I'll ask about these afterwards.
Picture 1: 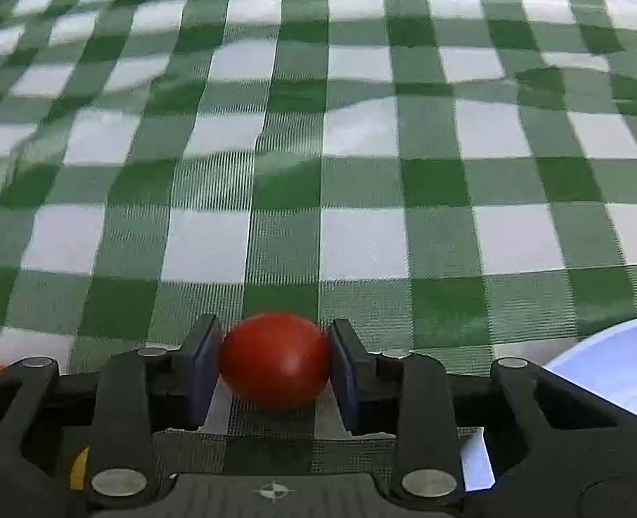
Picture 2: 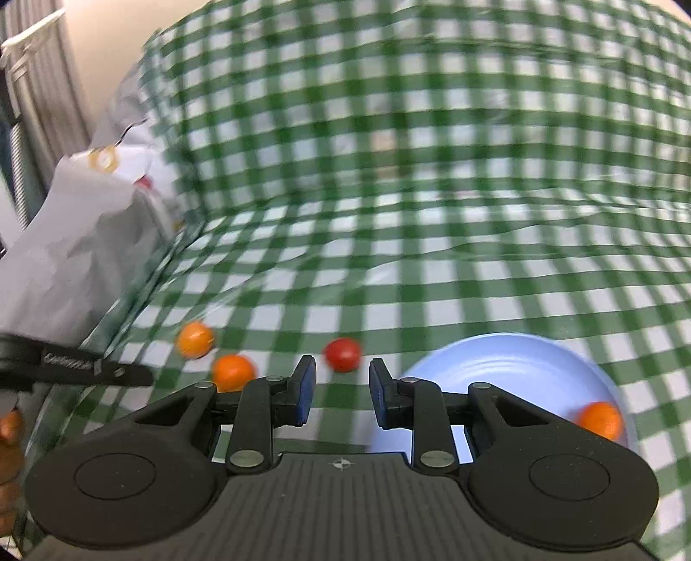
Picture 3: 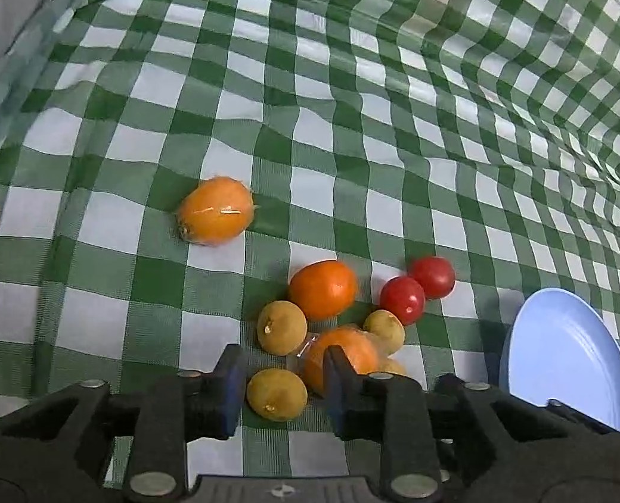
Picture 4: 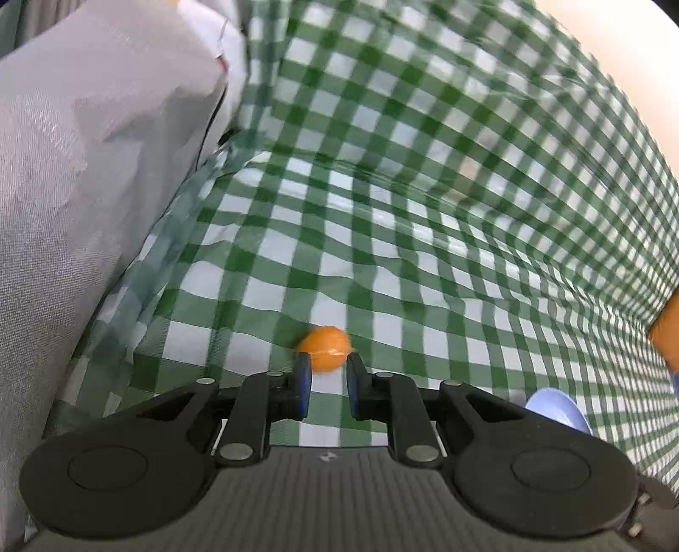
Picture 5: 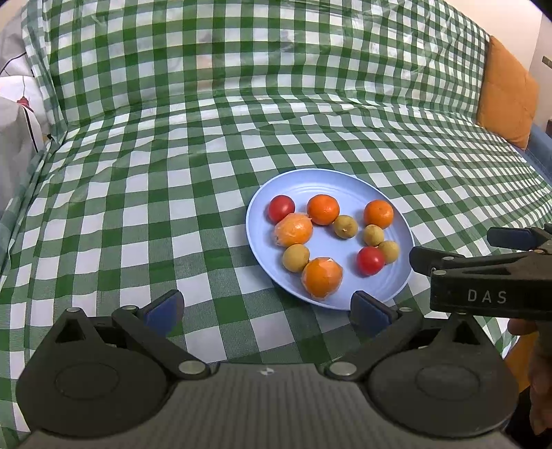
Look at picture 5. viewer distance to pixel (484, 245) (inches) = 12.5
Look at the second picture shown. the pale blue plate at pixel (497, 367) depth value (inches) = 9.5
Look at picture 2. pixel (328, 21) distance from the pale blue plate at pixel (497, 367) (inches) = 20.4
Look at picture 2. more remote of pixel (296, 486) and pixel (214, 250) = pixel (214, 250)
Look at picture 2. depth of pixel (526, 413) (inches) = 2.8
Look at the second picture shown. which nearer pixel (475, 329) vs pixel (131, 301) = pixel (475, 329)
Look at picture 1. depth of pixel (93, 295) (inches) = 7.6
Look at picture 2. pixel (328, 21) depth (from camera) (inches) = 14.6
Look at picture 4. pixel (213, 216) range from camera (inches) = 12.0
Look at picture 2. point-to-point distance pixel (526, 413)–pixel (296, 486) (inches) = 2.4
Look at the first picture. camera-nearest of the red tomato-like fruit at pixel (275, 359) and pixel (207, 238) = red tomato-like fruit at pixel (275, 359)
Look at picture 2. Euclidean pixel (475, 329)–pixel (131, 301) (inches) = 17.0
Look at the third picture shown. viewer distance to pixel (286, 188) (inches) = 11.6
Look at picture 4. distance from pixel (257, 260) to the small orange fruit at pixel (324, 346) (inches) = 4.3
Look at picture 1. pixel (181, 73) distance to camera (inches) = 10.3
